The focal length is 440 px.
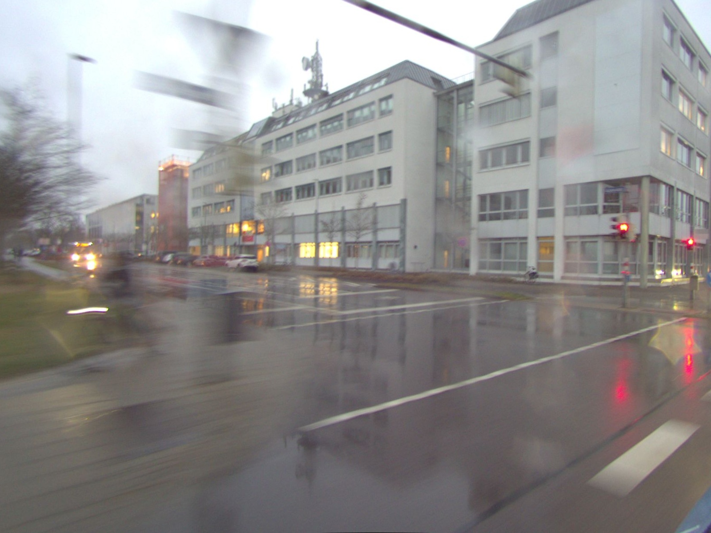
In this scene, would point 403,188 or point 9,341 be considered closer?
point 9,341

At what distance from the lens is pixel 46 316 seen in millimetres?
10731

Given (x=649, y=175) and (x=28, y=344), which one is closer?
(x=28, y=344)

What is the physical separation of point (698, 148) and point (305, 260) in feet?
136

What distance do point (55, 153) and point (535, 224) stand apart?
29.6 m

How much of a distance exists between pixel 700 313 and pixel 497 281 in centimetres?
1675

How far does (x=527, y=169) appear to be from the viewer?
107 ft

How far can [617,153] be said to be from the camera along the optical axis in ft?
90.8

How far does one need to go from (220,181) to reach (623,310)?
238ft

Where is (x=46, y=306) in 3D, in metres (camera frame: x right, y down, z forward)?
(-8.37, 1.04, 12.40)

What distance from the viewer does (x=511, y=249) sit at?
34.4 meters

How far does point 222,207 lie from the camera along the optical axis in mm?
76006

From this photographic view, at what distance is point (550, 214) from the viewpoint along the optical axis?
34.0 meters

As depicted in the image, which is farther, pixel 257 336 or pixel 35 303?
pixel 35 303

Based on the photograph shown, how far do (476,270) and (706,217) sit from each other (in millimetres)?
19242

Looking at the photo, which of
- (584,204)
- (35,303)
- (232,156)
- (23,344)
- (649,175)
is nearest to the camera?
(232,156)

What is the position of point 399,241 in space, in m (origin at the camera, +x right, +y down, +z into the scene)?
(4.40, -2.33, 43.57)

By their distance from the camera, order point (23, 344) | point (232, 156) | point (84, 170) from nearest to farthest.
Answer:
point (232, 156)
point (23, 344)
point (84, 170)

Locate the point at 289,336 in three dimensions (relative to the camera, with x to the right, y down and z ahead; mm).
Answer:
(-1381, 1400, 9343)

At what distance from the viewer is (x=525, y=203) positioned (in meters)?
35.8

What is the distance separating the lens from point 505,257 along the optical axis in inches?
1353

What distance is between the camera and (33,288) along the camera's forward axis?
18.3 m

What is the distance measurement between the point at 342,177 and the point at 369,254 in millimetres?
9496
